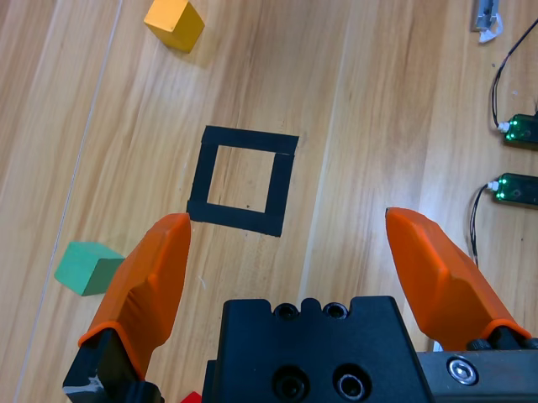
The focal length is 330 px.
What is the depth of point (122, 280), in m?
0.09
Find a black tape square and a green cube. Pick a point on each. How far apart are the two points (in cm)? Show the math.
Black tape square: at (283, 185), depth ≈ 32.5 cm
Green cube: at (88, 267), depth ≈ 31.5 cm
Offset across the image ≈ 20.3 cm
Depth offset = 32.5 − 31.5 = 1.0 cm
Distance = √(offset across the image² + depth offset²) = √(20.3² + 1.0²) = 20.3 cm
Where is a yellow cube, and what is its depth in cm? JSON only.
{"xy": [174, 22], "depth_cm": 33.8}
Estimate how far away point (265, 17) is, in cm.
35.9
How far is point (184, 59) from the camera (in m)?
0.38
